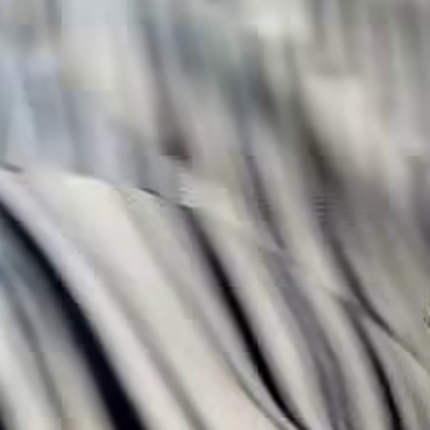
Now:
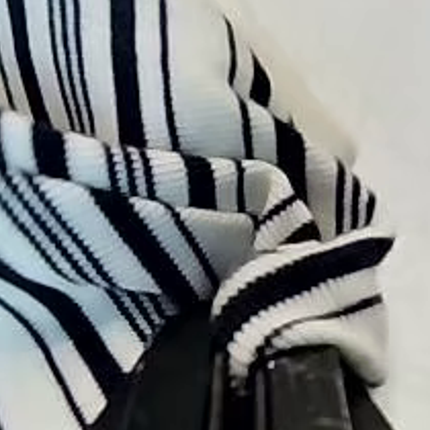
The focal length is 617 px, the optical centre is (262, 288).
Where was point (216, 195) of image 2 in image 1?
moved
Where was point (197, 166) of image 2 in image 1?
moved
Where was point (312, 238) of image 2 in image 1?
moved
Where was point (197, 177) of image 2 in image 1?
moved
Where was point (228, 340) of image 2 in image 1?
moved
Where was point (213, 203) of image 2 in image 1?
moved
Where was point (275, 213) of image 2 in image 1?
moved
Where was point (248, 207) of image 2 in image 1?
moved
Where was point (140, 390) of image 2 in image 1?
on the gripper
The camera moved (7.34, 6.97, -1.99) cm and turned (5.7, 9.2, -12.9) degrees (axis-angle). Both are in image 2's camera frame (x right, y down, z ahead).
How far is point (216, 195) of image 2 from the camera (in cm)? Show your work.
Same point in image 1: it moved, so can't triangulate
Depth ≈ 8.8 cm
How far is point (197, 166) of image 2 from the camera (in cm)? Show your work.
Same point in image 1: it moved, so can't triangulate
Depth ≈ 8.8 cm
